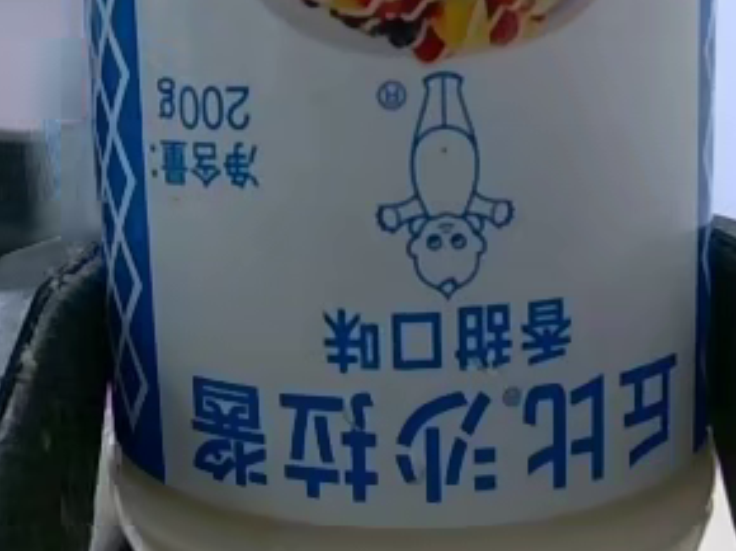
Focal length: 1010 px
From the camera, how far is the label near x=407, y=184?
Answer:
7.5 cm
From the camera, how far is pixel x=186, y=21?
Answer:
7.5 cm
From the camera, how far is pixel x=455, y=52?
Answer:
7.3 cm
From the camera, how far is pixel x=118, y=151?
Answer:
8.2 cm
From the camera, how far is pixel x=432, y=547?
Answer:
8.0 cm
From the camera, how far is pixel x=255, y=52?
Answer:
7.3 cm
